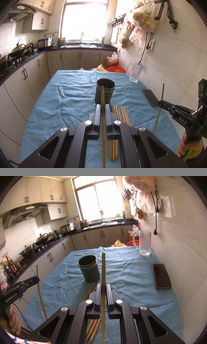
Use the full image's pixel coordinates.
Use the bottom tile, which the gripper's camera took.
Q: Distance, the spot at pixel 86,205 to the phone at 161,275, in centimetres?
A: ~225.6 cm
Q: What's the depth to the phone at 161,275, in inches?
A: ~11.0 in
